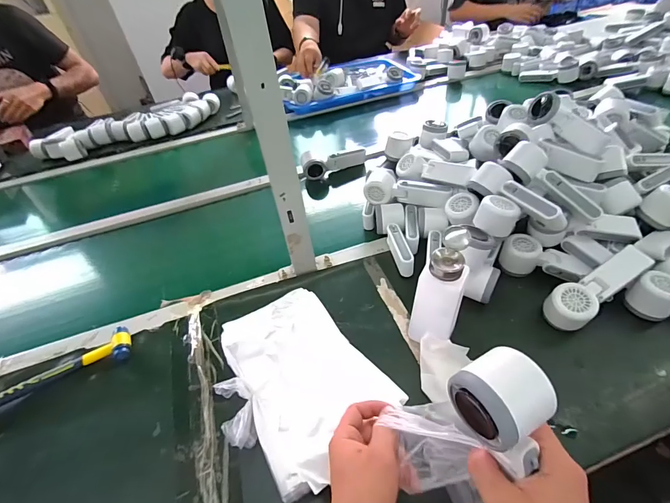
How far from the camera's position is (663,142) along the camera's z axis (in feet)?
2.513

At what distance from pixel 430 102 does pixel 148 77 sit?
5.770 feet

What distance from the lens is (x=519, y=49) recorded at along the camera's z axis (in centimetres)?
127.3

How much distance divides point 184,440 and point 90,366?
21.0 cm

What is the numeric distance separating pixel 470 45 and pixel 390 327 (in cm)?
129.0

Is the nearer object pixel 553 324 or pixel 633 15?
pixel 553 324

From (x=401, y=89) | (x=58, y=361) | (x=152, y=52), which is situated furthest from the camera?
(x=152, y=52)

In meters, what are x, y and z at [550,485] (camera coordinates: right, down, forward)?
(0.155, 0.168, 0.252)

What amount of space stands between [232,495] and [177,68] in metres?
1.541

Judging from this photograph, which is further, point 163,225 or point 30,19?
point 30,19

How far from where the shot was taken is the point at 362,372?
46.4 cm

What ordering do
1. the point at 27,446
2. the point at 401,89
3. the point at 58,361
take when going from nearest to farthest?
the point at 27,446 → the point at 58,361 → the point at 401,89

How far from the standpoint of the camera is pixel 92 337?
0.597 m

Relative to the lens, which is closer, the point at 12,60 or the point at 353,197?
the point at 353,197

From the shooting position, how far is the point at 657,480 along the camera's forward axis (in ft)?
3.588

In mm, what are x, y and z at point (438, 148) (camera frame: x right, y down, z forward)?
(222, -220, 751)

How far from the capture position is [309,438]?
402mm

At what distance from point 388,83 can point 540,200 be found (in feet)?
2.729

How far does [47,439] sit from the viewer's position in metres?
0.482

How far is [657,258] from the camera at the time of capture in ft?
1.702

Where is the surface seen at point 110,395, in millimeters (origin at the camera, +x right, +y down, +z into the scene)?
(-330, 212, 516)

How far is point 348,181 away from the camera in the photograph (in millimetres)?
916

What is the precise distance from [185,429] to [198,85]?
156.4 cm
